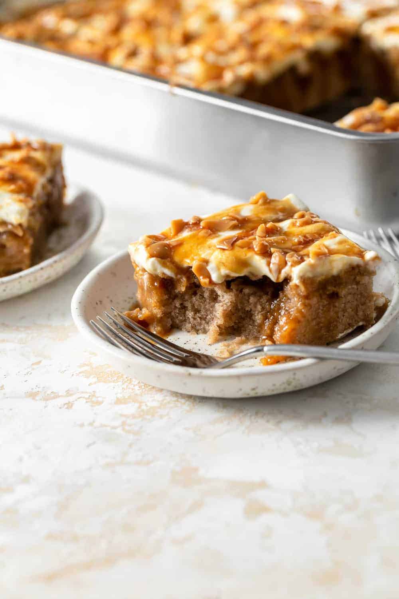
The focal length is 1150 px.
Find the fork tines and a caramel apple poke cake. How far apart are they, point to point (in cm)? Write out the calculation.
Fork tines: pixel (146, 342), depth ≈ 45.0 cm
Caramel apple poke cake: pixel (255, 276), depth ≈ 44.9 cm
Gap in the image plane ≈ 5.0 cm
Depth gap = 45.0 − 44.9 = 0.1 cm
Straight-line distance = √(gap in the image plane² + depth gap²) = √(5.0² + 0.1²) = 5.0 cm
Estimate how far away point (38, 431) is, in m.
0.433
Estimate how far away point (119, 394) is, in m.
0.448
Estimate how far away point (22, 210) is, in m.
0.522
